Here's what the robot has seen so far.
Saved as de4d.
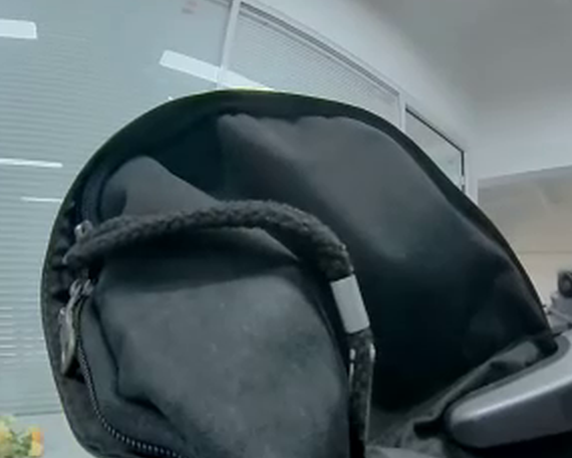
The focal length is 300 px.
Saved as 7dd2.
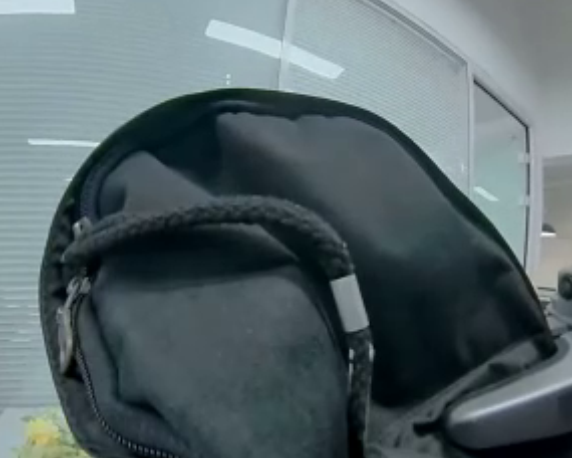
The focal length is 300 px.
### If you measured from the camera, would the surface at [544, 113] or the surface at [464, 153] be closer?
the surface at [464, 153]

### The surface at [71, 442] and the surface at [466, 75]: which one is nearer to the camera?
the surface at [71, 442]

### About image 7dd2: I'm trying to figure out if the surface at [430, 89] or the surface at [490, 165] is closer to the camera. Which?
the surface at [430, 89]

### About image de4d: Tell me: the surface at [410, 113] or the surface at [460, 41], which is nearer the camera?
the surface at [410, 113]

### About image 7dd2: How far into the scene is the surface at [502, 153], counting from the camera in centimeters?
179 centimetres

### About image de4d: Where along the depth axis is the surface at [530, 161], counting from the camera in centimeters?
202 centimetres

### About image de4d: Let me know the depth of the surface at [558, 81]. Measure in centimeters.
196 centimetres

